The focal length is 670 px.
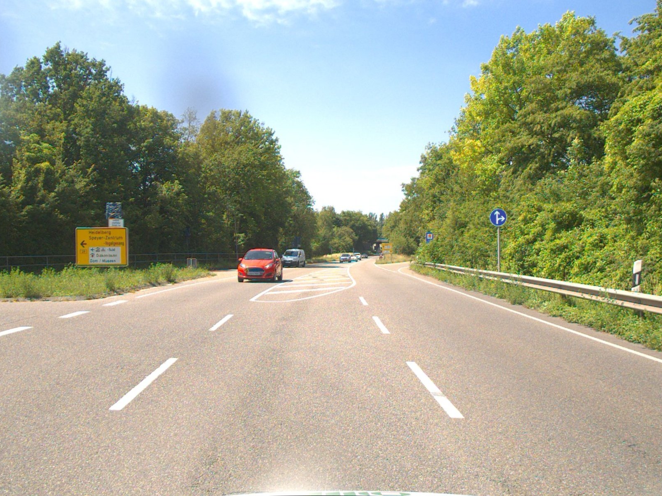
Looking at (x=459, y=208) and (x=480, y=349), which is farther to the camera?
(x=459, y=208)

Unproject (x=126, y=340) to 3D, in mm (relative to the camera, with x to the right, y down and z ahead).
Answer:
(-3220, 1390, 10503)

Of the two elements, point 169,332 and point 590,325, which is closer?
point 169,332

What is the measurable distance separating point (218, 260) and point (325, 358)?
56.2 meters

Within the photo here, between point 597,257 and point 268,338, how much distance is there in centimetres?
1334

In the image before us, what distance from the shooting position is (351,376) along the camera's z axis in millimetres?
7810

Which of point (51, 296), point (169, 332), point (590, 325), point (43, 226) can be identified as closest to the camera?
point (169, 332)

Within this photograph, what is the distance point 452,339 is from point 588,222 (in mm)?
13514

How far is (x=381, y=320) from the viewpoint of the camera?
13.8m

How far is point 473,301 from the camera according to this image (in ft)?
63.1

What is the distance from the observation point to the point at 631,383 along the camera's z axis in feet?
25.1

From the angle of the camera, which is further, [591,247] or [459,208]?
[459,208]

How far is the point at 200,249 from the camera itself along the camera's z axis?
6053 centimetres

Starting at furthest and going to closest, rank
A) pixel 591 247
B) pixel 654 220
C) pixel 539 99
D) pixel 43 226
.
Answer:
pixel 43 226 > pixel 539 99 > pixel 591 247 > pixel 654 220

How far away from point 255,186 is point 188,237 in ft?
59.2

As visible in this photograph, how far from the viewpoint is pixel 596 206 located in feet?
79.5

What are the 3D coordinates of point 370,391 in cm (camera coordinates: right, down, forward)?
(41, 144, 704)

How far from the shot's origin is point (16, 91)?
151 feet

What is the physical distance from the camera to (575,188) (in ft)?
86.2

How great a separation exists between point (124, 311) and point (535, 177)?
20.2 meters

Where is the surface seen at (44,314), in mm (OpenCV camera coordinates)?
(-6295, 1404, 14627)

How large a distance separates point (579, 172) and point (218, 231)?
43119 mm

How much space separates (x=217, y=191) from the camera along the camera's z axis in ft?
210
